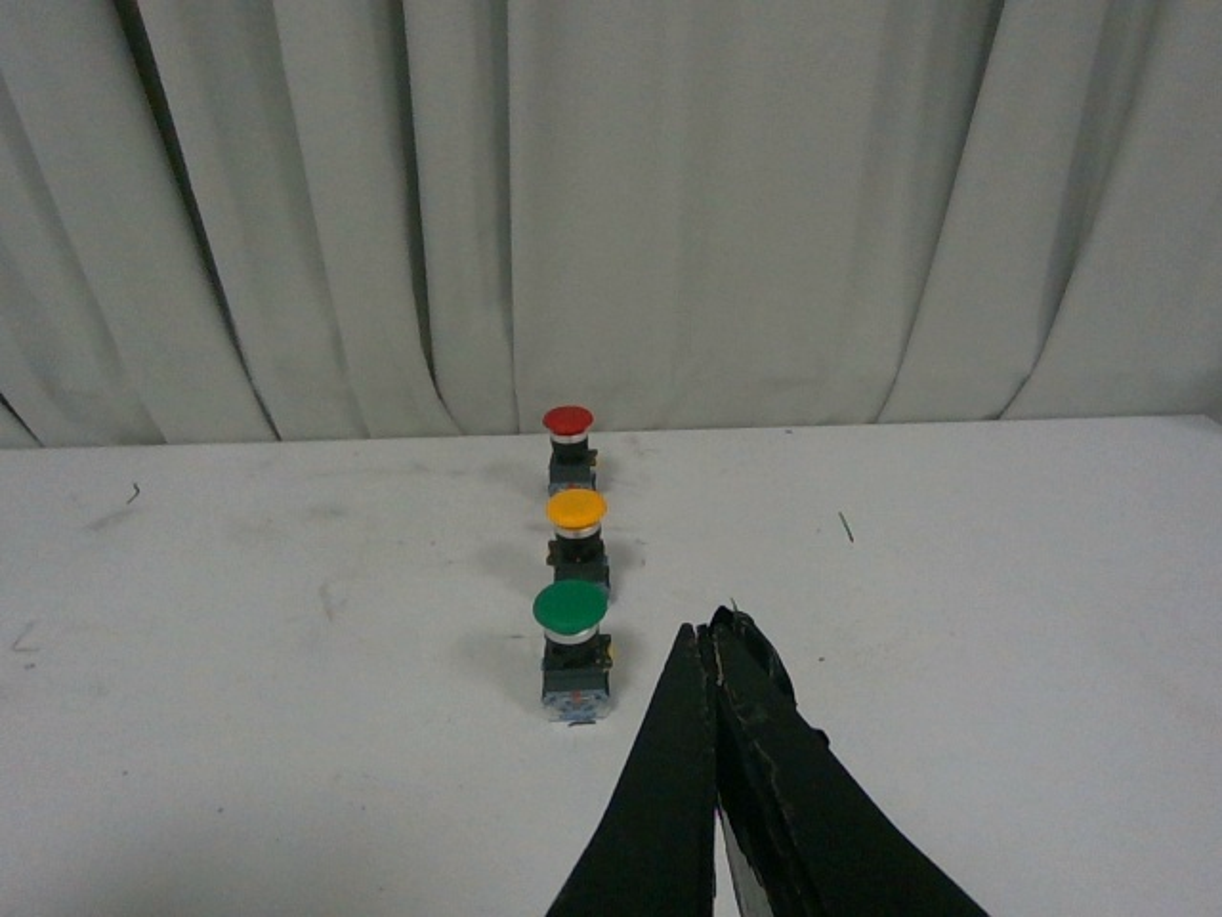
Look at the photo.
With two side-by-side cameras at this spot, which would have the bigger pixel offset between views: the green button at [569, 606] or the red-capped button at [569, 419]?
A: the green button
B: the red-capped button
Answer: A: the green button
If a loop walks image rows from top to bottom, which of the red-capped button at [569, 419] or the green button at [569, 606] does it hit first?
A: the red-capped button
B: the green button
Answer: A: the red-capped button
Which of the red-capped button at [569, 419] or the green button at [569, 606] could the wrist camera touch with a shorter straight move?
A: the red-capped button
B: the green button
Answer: B: the green button
